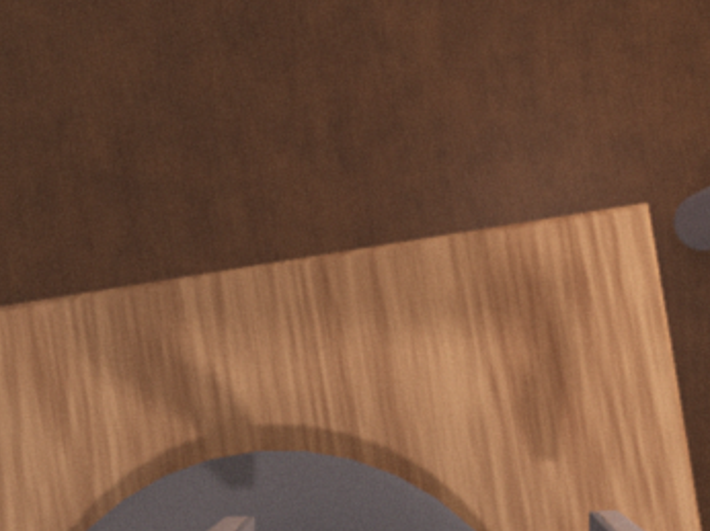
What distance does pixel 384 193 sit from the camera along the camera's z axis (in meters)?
0.903

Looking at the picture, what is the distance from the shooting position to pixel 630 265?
19.2 cm

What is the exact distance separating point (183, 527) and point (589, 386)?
0.149 metres

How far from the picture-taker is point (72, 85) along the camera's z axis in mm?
985

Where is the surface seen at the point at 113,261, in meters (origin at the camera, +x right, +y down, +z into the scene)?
(-0.374, -0.001, 0.945)

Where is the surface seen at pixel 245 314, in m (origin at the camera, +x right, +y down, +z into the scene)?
(-0.038, 0.019, 0.207)

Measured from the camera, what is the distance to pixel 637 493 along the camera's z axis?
0.597 ft

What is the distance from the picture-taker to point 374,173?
0.909 meters

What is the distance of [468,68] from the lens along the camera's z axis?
90.9 cm

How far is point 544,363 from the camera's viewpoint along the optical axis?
19.1 cm

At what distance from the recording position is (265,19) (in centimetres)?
95.8

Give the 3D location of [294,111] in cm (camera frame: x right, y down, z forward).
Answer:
(-8.9, -23.9, 93.6)

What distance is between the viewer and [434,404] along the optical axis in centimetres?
19.5
